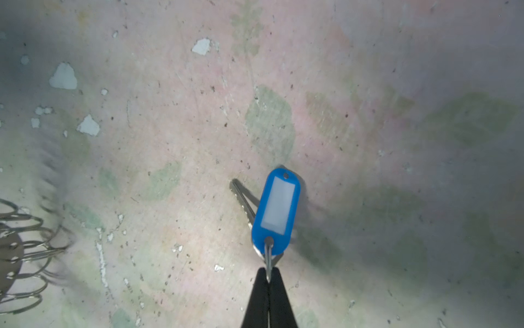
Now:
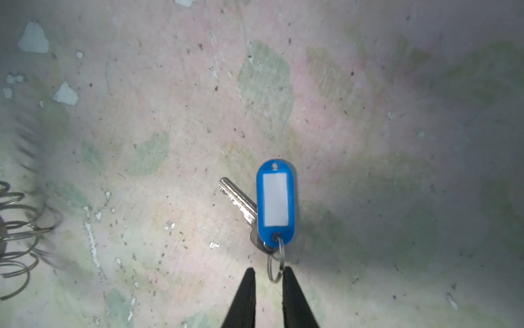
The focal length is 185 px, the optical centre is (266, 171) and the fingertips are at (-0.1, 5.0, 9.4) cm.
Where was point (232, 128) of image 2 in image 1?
[239, 160]
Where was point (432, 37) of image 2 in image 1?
[415, 87]
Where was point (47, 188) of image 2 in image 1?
[64, 210]
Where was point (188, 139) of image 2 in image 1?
[198, 169]
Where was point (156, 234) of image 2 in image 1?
[164, 255]
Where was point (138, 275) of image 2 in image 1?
[144, 295]
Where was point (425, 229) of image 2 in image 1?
[415, 256]
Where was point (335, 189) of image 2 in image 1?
[332, 218]
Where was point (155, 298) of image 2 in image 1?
[159, 318]
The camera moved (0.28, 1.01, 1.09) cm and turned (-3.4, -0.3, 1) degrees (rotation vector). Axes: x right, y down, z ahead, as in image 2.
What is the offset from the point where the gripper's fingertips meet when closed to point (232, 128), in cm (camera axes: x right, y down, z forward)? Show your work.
In image 1: (239, 160)
Lens distortion: small, but non-square pixels can throw off triangulation
Depth ≈ 11.0 cm
Right of the camera ≈ -2.0 cm
Down from the camera ≈ -2.4 cm
From the fingertips = (right, down, depth) - fingertips = (-2.0, -2.4, 11.0) - (-0.1, 5.0, 9.4) = (-1.9, -7.4, 1.6) cm
Would the fingertips close on that exact spot? no
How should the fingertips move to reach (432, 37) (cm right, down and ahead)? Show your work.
In image 1: (415, 87)
Lens distortion: small
With the camera's turn undone = (415, 87) rotated by (3.4, 0.3, -1) degrees = (419, 70)
Parallax in y = 70 - 37 = 33 px
Pixels from centre = 70 - 171 = -101 px
Depth = (focal length * move down - pixels from centre * move ahead) / parallax = (185 * 1.01 - (-101) * 1.09) / 33 = (186.85 - (-110.09)) / 33 = 296.94 / 33 = 9.0 cm
Right of the camera ≈ 8.1 cm
Down from the camera ≈ -6.1 cm
From the fingertips = (right, down, depth) - fingertips = (8.1, -6.1, 9.0) - (-0.1, 5.0, 9.4) = (8.2, -11.1, -0.4) cm
Would the fingertips close on that exact spot? no
